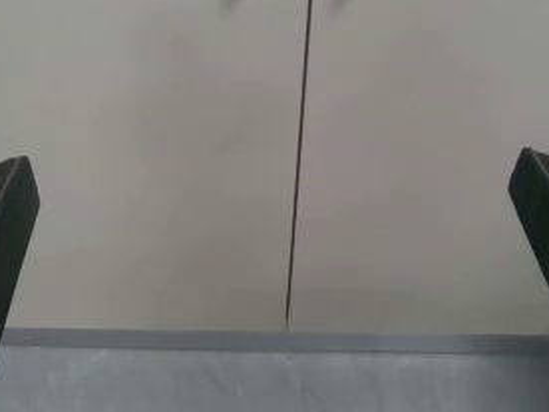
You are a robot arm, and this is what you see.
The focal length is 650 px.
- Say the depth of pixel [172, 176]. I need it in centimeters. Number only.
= 62.5
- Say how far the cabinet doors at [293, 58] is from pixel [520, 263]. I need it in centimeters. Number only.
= 37.5
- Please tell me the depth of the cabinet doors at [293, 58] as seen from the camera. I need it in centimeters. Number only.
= 54.3
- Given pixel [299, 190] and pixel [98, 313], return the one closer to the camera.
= pixel [299, 190]
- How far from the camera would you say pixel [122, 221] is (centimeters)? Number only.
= 66.4
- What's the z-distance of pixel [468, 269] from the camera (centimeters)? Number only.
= 74.9
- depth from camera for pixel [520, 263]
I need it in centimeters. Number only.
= 74.3
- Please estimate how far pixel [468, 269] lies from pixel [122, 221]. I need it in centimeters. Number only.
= 38.8
